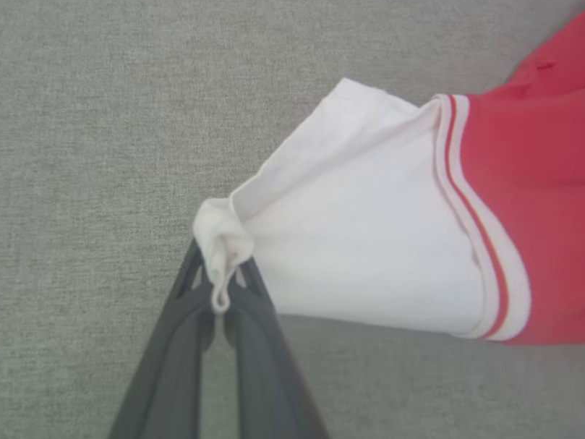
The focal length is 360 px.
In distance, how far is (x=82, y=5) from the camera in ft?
0.61

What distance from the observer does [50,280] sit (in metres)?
0.13

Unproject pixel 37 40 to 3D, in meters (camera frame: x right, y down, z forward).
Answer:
(-0.140, -0.100, 0.172)

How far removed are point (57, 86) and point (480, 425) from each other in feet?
0.83

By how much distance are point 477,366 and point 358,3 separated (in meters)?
0.21

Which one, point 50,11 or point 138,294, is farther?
point 50,11

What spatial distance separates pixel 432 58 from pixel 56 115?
0.687 feet

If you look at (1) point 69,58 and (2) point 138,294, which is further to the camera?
(1) point 69,58

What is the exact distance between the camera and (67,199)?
14.5 cm

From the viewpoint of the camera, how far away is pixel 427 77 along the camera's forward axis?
0.21 meters

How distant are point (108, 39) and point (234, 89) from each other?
0.08 metres

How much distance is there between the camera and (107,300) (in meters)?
0.14

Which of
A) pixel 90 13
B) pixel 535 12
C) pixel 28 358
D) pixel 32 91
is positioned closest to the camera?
pixel 28 358

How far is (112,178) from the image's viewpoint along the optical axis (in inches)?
6.00

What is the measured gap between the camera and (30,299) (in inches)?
5.10

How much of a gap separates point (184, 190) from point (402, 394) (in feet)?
0.42

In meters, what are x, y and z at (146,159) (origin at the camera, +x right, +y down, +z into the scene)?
(-0.069, -0.029, 0.159)

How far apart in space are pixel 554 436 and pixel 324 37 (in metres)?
0.23

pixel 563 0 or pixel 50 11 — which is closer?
pixel 50 11

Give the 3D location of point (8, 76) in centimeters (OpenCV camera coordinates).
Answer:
(-14.9, -7.6, 16.1)

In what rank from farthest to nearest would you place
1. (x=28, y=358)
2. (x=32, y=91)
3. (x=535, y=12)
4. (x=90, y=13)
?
(x=535, y=12)
(x=90, y=13)
(x=32, y=91)
(x=28, y=358)

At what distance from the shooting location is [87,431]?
0.403 feet

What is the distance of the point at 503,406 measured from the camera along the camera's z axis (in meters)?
0.16
